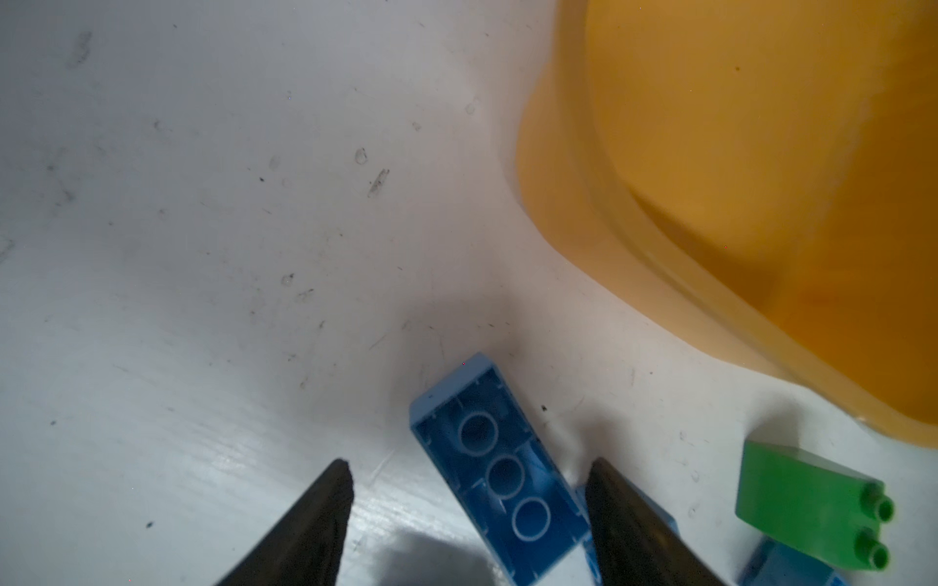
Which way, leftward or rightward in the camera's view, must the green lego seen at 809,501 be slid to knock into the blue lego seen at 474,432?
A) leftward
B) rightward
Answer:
A
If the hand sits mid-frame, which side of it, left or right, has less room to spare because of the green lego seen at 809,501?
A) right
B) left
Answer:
A
